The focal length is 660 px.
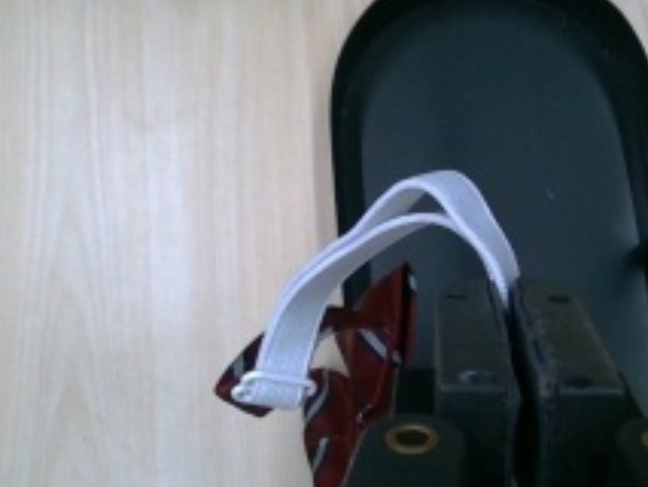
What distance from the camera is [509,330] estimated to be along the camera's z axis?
0.332 feet

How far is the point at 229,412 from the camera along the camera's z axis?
31.0 cm

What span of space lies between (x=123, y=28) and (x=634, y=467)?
0.354 metres

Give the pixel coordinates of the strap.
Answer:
[400, 223]

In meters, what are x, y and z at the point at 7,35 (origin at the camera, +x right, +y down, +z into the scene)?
(-0.155, -0.104, 0.368)

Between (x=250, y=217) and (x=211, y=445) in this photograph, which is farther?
(x=250, y=217)

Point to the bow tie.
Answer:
(360, 354)

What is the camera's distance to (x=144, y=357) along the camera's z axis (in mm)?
321

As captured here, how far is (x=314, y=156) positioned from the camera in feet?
1.104

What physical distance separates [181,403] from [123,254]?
0.077 metres

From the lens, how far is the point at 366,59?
13.43 inches

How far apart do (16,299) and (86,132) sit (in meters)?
0.087

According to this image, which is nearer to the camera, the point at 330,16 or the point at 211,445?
the point at 211,445

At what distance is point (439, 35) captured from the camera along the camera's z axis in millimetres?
340

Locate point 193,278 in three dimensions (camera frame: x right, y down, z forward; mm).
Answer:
(-60, 17, 328)

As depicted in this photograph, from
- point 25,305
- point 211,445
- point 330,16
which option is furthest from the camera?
point 330,16

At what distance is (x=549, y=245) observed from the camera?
309 mm

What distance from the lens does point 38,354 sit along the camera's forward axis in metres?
0.326

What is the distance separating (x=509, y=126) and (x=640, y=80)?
6.7 cm
